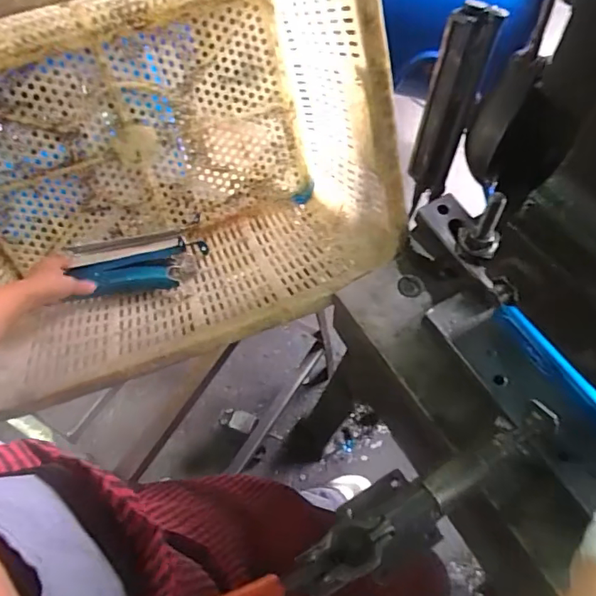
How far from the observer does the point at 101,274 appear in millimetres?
741

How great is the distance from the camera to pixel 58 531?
0.290 metres

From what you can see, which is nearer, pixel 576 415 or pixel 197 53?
pixel 576 415

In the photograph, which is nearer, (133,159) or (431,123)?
(431,123)

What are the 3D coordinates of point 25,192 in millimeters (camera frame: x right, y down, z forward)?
(-395, -153, 725)

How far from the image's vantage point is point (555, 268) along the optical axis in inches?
12.91

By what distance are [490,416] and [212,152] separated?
552 mm

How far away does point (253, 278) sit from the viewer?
72.3 centimetres

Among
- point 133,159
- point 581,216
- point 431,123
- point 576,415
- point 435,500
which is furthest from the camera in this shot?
point 133,159

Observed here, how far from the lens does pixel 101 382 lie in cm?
59.7

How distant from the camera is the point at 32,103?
26.96 inches

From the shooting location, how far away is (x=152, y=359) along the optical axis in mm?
604

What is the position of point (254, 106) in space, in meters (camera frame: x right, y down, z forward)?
(-0.067, -0.292, 0.764)

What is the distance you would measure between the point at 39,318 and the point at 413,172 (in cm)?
58.5

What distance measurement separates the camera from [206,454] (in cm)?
120.5

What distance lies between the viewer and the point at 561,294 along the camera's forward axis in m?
0.330

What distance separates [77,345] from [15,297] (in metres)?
0.100

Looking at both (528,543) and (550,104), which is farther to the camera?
(550,104)

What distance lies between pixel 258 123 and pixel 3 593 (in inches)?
27.18

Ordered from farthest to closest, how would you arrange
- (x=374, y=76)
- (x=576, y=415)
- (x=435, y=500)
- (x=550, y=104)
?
1. (x=550, y=104)
2. (x=374, y=76)
3. (x=576, y=415)
4. (x=435, y=500)

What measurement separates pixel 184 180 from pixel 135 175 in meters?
0.073

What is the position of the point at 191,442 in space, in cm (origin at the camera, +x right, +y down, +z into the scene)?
(-26.4, 35.6, 123.4)

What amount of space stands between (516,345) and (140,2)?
0.608m
